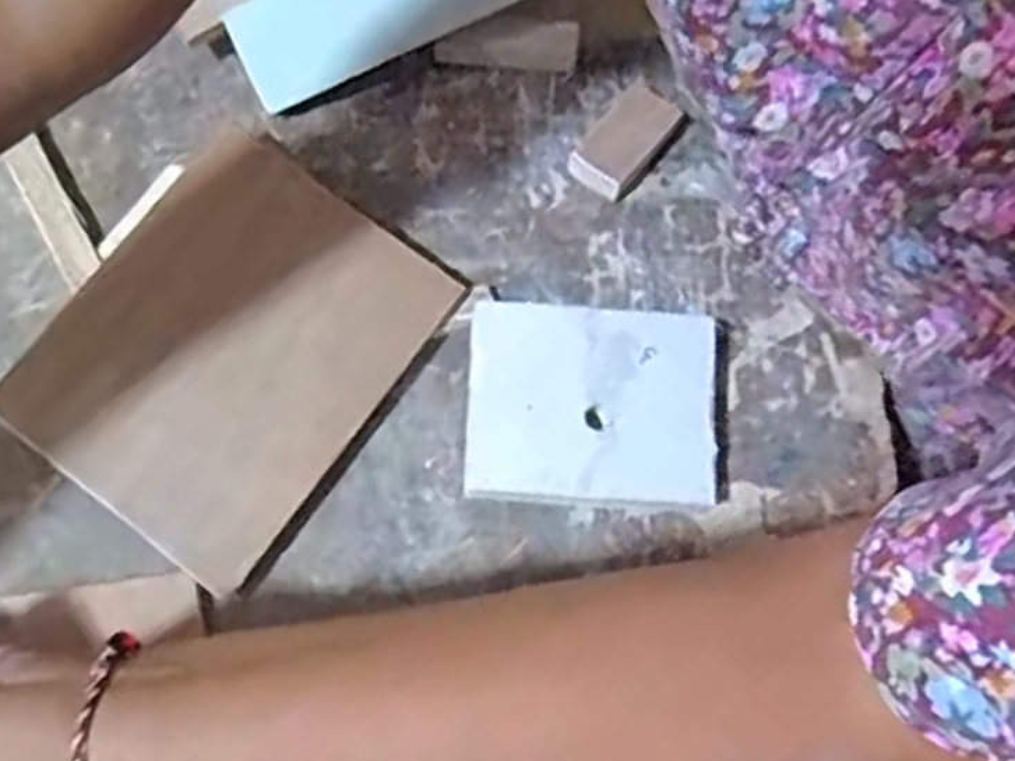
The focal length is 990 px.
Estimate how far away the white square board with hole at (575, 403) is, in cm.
41.9
